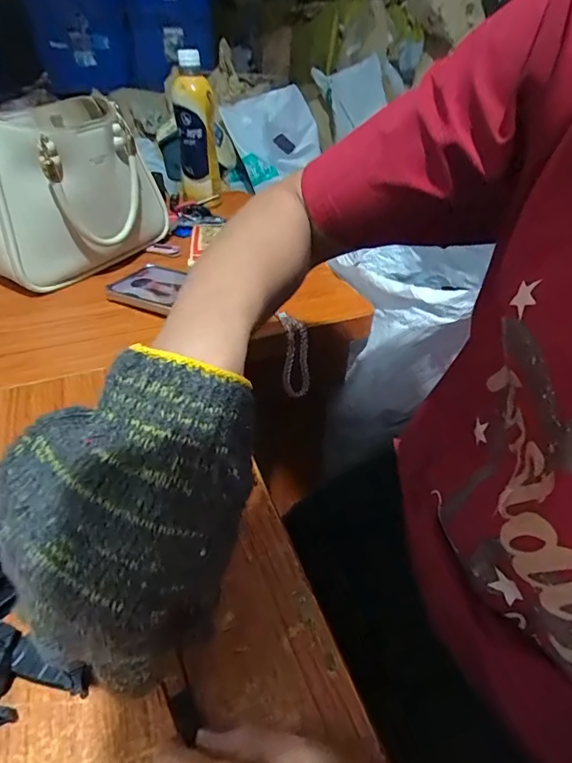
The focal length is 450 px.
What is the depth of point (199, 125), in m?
0.696
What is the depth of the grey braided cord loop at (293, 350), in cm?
49.0
